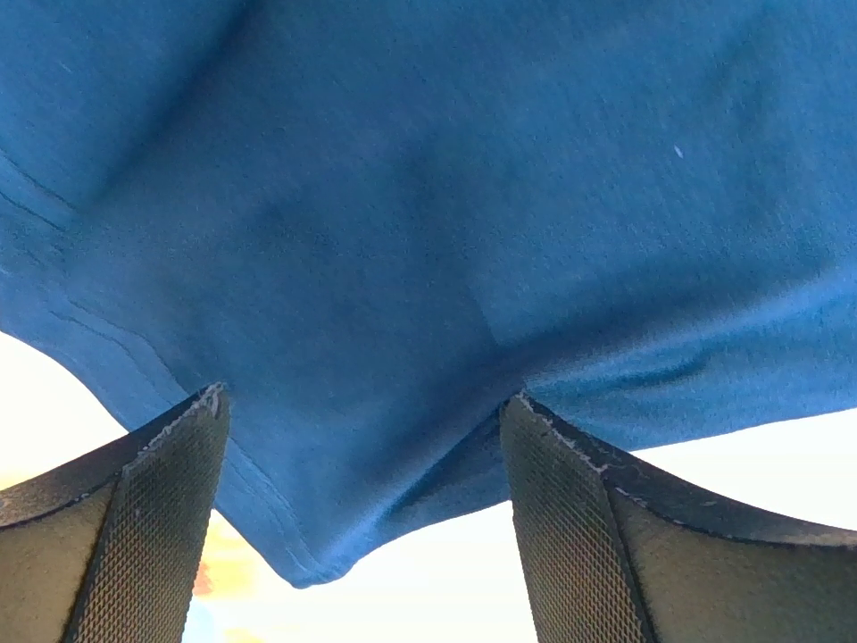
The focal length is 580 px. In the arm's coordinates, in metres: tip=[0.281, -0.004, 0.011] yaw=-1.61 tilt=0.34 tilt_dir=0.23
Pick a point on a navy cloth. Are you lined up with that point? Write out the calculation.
Navy cloth: pixel (386, 211)
Spot straight below the gripper: (363, 392)
Gap right in the picture ~ 0.004 m
Gap up in the picture ~ 0.049 m
Picture right, in the arm's axes = (cos(yaw), sin(yaw)) = (cos(-1.61), sin(-1.61)) = (-0.039, -0.999)
Picture up, in the arm's axes = (-sin(yaw), cos(yaw)) = (0.999, -0.039)
Move = gap right * picture right + gap up * picture up = 0.004 * (-0.039, -0.999) + 0.049 * (0.999, -0.039) = (0.049, -0.006) m
Goal = tip + move = (0.281, -0.004) + (0.049, -0.006) = (0.330, -0.010) m
Length of the move = sqrt(0.049**2 + (-0.006)**2) = 0.049 m
Lined up (within 0.02 m)? 0.049 >= 0.02, so no
